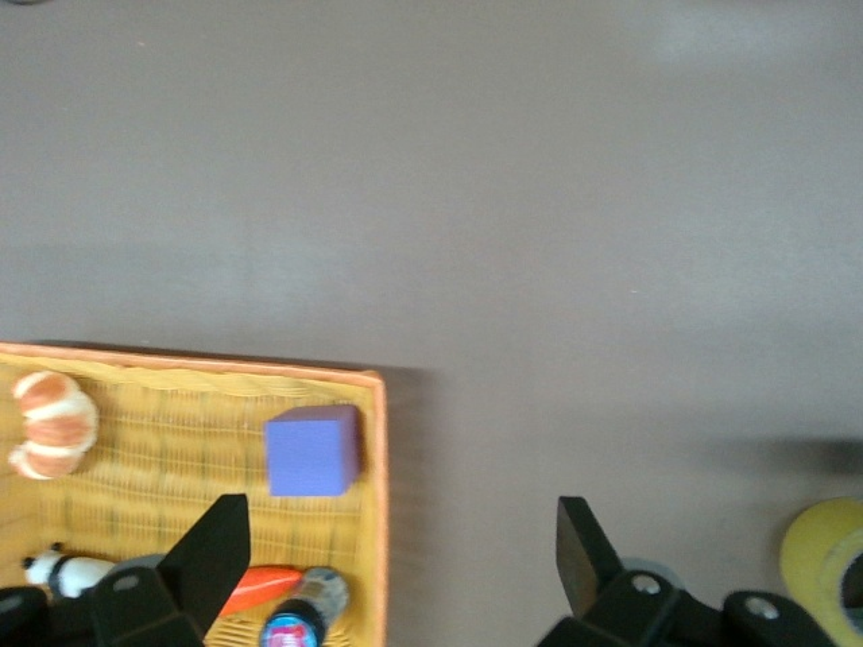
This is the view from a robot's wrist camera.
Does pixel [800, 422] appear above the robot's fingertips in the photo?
Yes
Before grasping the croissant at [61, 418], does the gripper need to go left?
Yes
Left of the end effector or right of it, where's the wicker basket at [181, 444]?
Left
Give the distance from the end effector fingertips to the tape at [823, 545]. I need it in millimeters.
Around 388 millimeters
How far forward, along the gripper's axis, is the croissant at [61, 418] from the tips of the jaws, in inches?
Around 11.2 inches
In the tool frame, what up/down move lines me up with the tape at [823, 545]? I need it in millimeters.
119 millimeters down
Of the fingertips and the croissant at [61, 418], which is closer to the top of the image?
The croissant at [61, 418]
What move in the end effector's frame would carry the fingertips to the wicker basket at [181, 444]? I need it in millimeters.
228 millimeters left, 73 millimeters down, 316 millimeters forward
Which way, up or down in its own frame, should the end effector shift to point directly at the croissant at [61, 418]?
Down
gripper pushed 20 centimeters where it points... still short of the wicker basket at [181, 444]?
Yes
